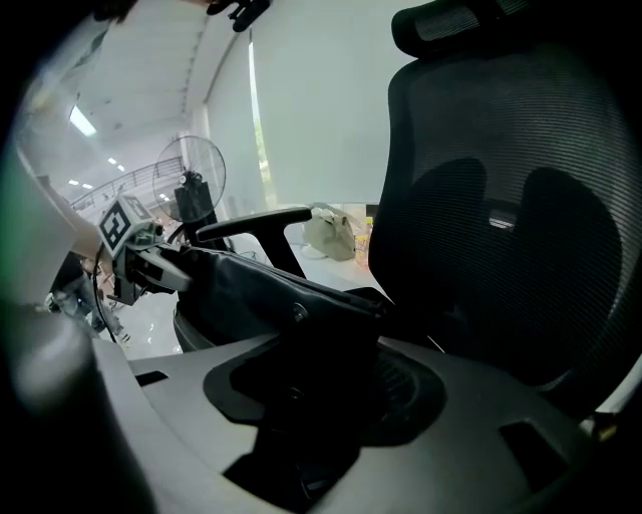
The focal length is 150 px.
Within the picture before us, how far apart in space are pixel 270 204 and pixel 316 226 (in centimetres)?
68.1

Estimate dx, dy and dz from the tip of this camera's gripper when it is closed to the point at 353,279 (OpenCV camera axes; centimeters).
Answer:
(12.2, 3.1, 48.5)

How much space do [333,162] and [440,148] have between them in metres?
0.561

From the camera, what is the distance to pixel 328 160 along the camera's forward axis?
0.660 metres

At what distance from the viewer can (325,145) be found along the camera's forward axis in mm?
633

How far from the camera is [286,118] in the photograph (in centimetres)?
70.2

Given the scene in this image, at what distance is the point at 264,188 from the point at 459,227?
131.8 centimetres

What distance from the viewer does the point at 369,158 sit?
53.0 cm

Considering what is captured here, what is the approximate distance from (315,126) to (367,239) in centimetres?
61.8

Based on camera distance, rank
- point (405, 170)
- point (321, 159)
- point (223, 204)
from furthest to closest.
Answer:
point (223, 204) → point (321, 159) → point (405, 170)

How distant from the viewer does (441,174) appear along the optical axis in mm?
187

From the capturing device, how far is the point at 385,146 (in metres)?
0.465

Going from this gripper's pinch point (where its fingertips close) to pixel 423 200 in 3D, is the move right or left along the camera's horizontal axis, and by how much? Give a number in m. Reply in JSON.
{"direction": "right", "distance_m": 0.172}

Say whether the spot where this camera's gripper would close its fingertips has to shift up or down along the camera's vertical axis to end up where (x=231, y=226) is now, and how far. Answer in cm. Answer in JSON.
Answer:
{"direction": "up", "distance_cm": 11.8}

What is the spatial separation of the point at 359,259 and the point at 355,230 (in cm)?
16.6

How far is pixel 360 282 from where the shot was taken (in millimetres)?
566

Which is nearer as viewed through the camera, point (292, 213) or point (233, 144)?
point (292, 213)

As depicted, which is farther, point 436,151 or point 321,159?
point 321,159

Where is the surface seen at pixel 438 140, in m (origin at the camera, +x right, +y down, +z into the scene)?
(0.195, -0.202, 0.182)

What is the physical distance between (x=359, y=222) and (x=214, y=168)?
4.949 feet

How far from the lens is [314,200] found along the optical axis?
0.837 meters

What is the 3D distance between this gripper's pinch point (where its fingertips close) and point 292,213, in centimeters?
25.3

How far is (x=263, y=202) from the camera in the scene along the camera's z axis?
124.2 centimetres

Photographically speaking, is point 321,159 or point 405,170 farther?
point 321,159

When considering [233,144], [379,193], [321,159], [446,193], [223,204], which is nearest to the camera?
[446,193]

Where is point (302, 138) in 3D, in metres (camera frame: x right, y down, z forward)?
(-0.120, -0.657, 0.698)

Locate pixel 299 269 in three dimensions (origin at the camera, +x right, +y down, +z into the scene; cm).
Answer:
(-6.6, 3.0, 39.5)
